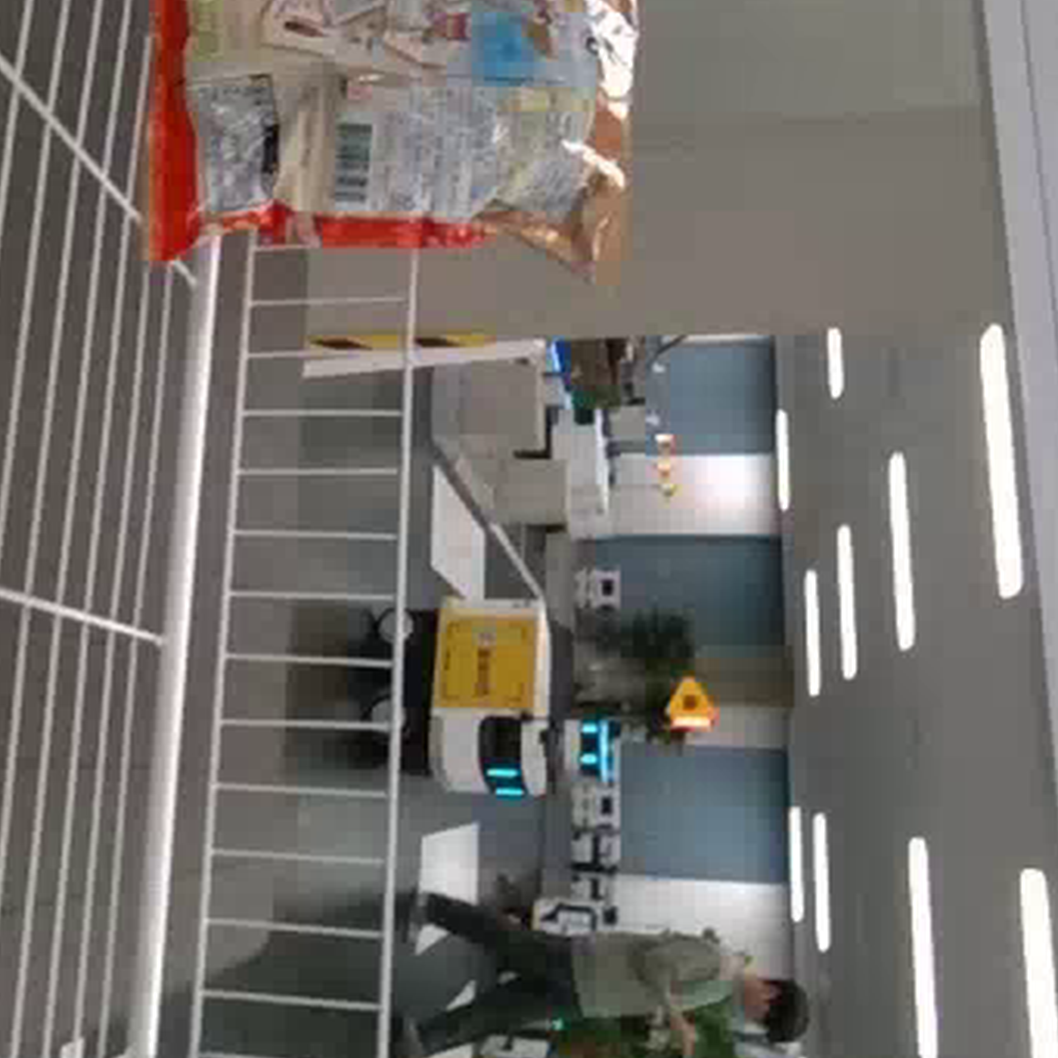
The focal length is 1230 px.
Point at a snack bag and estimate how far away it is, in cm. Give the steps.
Pixel: (370, 85)
Edges: (157, 66), (628, 93)
Size in pixels = √((628 − 157)² + (93 − 66)²) = 472 px
Actual size ≈ 19.6 cm
Distance from the camera = focal length × actual size / size in pixels = 1230 × 19.6 / 472 = 51.1 cm
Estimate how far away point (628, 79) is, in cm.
51.9
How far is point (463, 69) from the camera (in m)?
0.503
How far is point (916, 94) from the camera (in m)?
1.559
